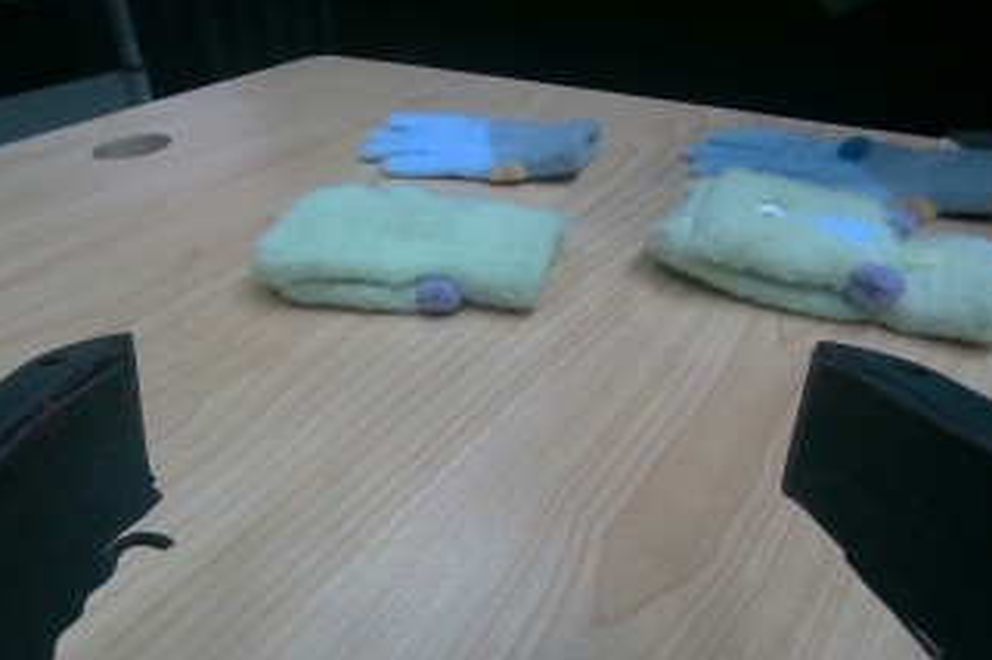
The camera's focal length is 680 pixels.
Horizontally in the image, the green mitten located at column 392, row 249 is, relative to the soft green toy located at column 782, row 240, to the left.
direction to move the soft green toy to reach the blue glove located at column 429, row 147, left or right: left
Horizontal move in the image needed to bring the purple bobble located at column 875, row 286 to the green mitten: left.
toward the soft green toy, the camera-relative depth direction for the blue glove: closer
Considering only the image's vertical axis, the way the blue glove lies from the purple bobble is up.
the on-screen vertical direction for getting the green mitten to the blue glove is up
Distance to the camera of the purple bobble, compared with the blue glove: closer.
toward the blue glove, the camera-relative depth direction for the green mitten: farther
